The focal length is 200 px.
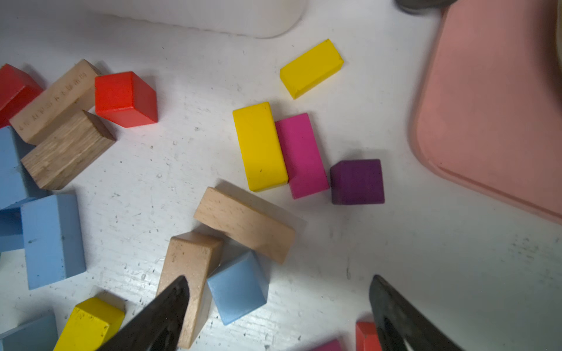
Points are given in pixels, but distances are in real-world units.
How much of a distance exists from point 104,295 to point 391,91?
0.941 ft

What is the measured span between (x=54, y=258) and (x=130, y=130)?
10.4 cm

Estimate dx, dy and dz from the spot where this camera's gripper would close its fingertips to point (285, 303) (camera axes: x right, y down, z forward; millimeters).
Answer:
(4, 44, 59)

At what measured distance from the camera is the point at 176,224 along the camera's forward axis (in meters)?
0.162

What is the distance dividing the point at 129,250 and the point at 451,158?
0.275 m

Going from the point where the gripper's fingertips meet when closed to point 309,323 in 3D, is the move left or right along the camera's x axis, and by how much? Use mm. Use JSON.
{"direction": "right", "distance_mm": 22}

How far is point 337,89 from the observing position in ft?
0.581

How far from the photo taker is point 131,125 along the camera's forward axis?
169mm

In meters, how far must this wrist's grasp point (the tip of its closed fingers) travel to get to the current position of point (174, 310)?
0.046

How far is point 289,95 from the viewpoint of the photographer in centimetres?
17.7

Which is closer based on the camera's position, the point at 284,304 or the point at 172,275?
the point at 172,275

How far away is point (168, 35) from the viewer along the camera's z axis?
18.6 centimetres

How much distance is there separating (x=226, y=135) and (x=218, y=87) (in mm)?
43

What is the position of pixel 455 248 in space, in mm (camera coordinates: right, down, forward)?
(142, 57, 158)

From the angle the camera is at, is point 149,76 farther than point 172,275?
Yes

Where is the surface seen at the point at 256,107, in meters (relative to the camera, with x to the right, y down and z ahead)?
(-0.017, -0.045, 0.146)

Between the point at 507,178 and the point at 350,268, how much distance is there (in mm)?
148

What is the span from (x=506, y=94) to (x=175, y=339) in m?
0.290

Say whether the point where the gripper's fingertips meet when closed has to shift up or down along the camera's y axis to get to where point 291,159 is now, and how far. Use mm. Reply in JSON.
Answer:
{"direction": "up", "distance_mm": 61}

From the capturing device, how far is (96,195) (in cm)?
16.6

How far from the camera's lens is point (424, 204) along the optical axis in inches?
6.42

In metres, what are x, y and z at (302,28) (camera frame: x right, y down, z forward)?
(0.022, -0.127, 0.186)

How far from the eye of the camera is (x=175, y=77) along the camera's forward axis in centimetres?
18.0

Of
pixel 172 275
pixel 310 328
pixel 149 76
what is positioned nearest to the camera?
pixel 172 275

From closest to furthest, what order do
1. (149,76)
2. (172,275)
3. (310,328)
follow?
(172,275) → (310,328) → (149,76)

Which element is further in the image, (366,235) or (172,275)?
(366,235)

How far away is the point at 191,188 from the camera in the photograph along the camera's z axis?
166 millimetres
